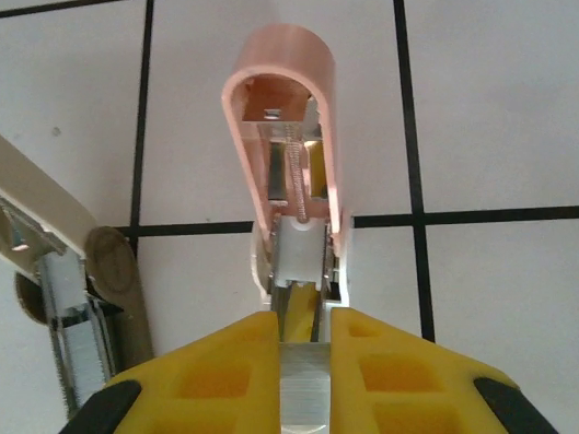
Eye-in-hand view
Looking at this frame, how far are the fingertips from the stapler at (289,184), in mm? approx 37 millimetres
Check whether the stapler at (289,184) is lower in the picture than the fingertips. no
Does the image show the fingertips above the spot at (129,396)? yes
